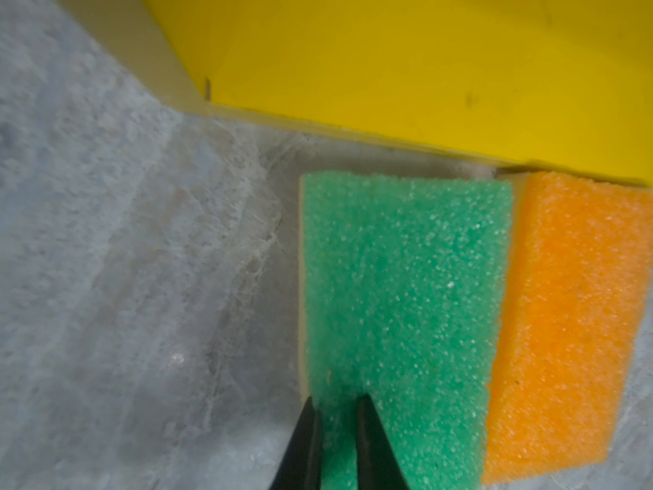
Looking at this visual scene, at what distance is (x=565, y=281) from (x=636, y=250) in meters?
0.04

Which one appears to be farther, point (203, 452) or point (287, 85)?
point (203, 452)

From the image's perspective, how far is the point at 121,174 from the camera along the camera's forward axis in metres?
0.08

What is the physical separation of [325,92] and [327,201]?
2.9cm

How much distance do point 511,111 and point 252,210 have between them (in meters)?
0.09

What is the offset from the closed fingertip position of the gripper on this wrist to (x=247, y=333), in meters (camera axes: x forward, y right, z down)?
(0.002, -0.030, -0.025)

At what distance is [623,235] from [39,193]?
0.20 metres

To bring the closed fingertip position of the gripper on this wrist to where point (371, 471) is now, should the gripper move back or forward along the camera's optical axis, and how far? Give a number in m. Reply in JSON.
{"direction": "back", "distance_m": 0.033}

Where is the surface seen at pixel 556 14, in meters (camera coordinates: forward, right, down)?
(0.089, 0.076, -0.071)

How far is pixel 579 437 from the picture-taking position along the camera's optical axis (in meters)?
0.11

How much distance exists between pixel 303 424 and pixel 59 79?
10.7 cm

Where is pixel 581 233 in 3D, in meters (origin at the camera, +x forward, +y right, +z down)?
(0.098, 0.095, -0.004)

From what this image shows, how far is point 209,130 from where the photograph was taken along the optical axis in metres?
0.08

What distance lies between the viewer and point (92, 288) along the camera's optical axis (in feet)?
0.27

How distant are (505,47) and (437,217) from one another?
0.06 meters

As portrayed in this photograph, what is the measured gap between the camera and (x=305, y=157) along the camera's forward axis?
0.298 feet

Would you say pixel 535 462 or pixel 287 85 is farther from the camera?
pixel 535 462

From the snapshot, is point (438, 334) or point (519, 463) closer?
point (438, 334)

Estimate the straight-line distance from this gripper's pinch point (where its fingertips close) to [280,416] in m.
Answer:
0.02

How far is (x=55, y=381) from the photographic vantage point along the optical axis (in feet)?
0.28

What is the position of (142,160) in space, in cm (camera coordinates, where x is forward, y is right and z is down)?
(8.1, -5.3, -2.3)

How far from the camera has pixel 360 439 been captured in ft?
0.23

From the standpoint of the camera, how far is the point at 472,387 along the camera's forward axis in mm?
92

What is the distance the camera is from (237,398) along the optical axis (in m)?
0.10

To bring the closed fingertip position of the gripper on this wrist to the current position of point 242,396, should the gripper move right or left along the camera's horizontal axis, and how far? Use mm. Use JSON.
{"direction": "left", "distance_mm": 33}
